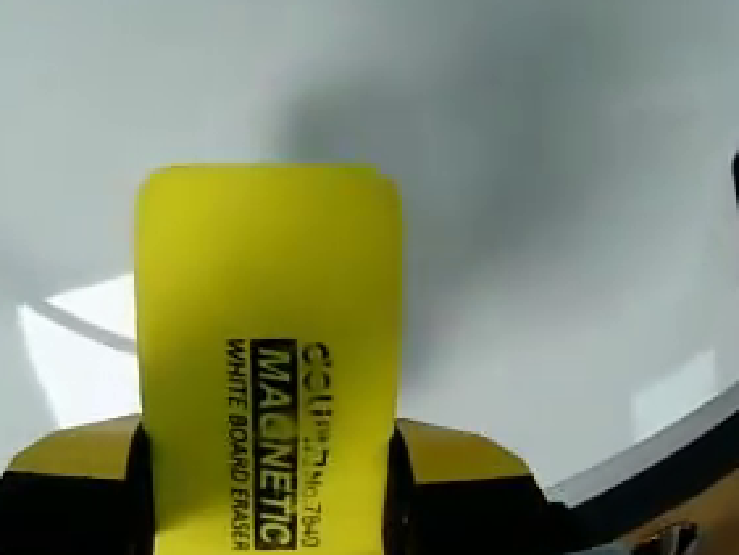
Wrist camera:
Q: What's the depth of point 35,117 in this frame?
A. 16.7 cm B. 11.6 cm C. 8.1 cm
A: A. 16.7 cm
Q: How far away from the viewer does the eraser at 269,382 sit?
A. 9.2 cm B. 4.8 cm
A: A. 9.2 cm
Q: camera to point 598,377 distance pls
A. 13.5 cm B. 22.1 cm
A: B. 22.1 cm
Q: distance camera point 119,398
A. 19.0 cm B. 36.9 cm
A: A. 19.0 cm
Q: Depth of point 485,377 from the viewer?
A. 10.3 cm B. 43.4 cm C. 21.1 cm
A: C. 21.1 cm
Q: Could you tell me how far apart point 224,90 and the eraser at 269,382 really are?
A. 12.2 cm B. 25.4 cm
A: A. 12.2 cm
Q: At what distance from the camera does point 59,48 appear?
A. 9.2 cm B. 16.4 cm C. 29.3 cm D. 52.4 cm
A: B. 16.4 cm
